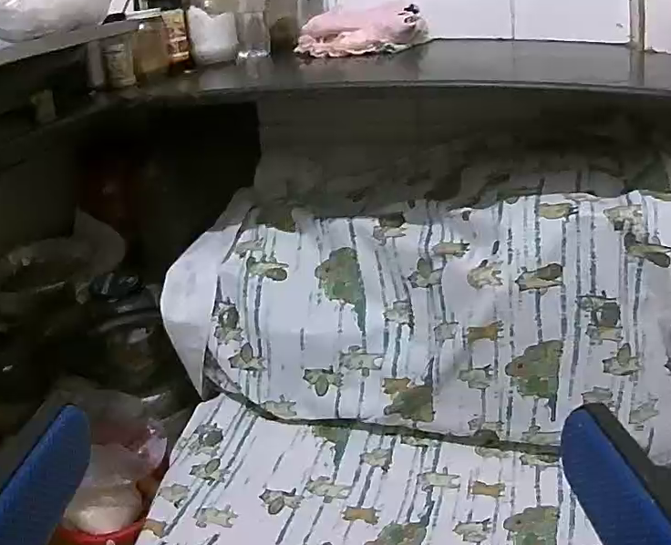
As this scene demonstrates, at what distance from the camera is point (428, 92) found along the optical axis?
53.1 centimetres

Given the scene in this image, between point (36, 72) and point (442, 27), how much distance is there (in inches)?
25.81

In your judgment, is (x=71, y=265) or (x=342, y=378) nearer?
(x=342, y=378)

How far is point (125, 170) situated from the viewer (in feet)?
3.152

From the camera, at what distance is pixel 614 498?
0.096 m

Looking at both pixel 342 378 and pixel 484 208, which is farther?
pixel 342 378

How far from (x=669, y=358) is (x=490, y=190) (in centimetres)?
30.0

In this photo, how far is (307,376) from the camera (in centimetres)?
72.1

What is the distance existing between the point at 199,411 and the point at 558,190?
1.963ft

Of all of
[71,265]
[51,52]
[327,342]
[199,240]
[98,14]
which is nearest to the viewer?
[51,52]

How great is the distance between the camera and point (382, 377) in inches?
27.56

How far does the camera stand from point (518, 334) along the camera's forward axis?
1.935 ft

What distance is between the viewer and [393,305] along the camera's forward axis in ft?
2.314

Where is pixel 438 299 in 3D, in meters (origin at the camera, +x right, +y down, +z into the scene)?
(0.120, 0.032, 0.652)

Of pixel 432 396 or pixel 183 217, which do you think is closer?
pixel 432 396

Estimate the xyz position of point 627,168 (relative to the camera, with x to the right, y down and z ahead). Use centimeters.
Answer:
(35.2, -12.1, 60.0)

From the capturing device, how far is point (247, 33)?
32.20 inches

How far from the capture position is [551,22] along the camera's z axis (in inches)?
32.07

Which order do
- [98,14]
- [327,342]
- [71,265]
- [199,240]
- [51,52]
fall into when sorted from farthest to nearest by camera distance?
1. [71,265]
2. [199,240]
3. [327,342]
4. [98,14]
5. [51,52]

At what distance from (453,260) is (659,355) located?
275 millimetres

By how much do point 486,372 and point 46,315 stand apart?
64.5cm

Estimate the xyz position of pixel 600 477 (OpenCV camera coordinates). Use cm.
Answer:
(5.6, 4.4, 10.4)

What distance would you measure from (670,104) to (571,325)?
259 mm
